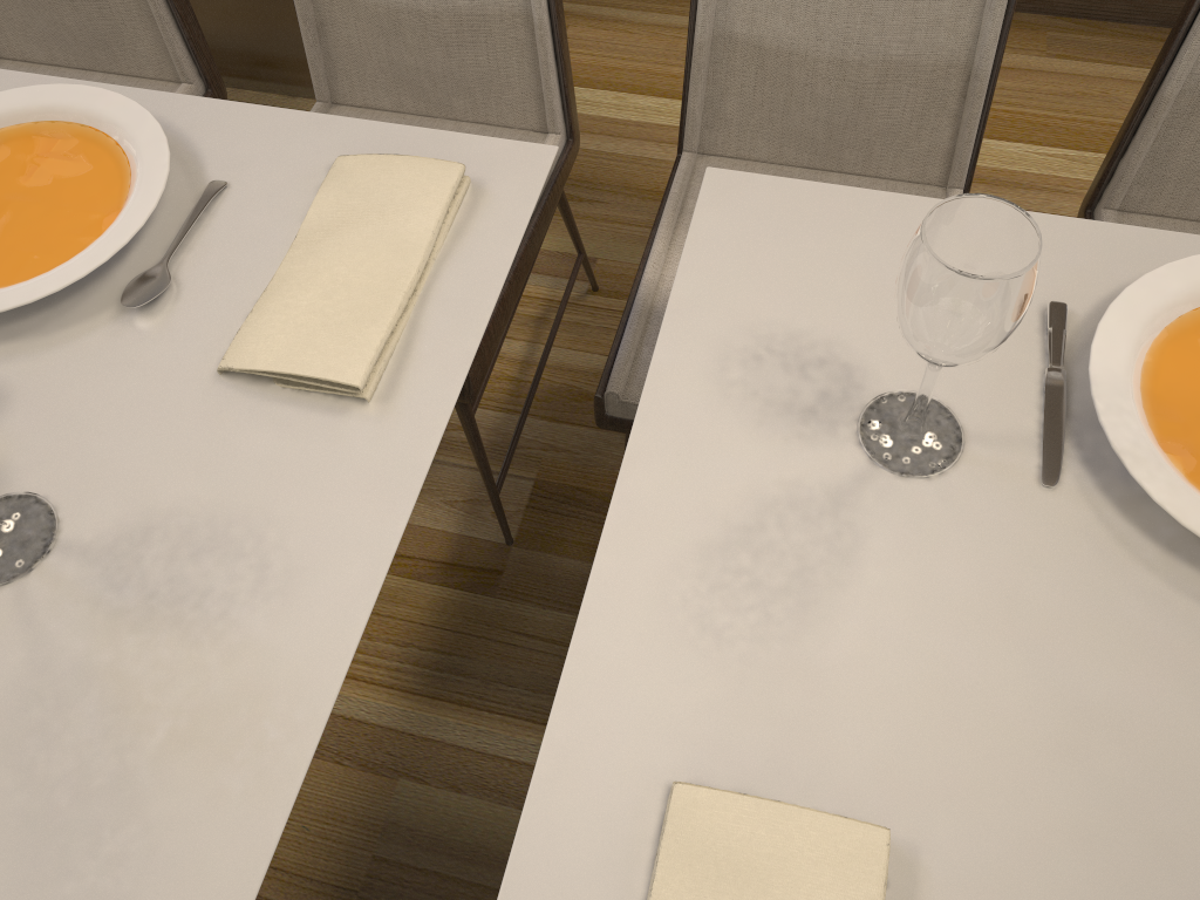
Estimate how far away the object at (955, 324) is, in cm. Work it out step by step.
Edge pixels: (989, 196), (914, 477)
True size ≈ 20.8 cm
Apparent size = √((989 - 914)² + (477 - 196)²) = 291 px
Focal length ≈ 1040 px
Distance = focal length · true size / apparent size = 1040 · 20.8 / 291 = 74.3 cm
